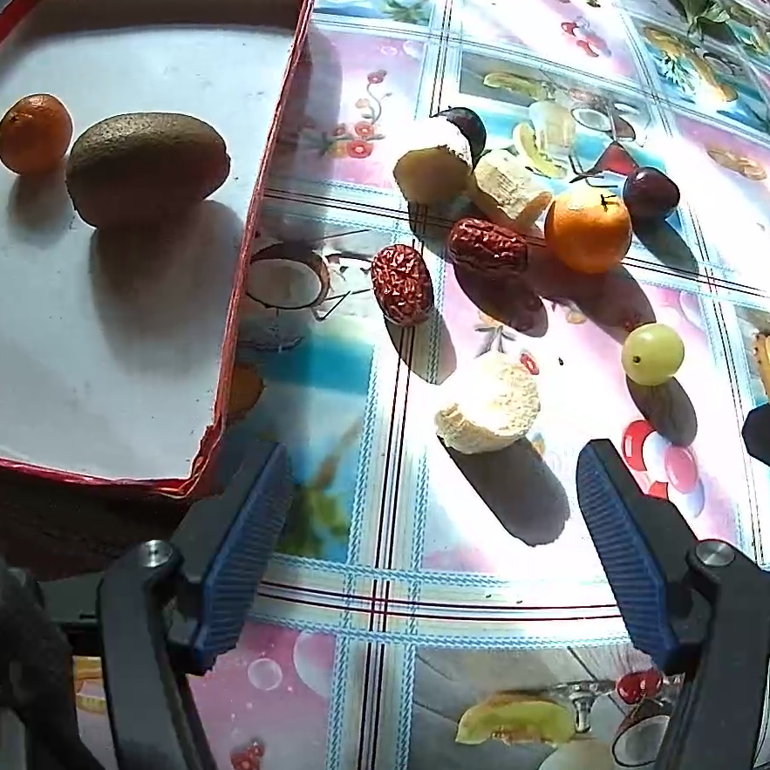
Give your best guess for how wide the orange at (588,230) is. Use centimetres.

About 3.5 centimetres.

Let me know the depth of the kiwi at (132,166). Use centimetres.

Close to 15.4 centimetres.

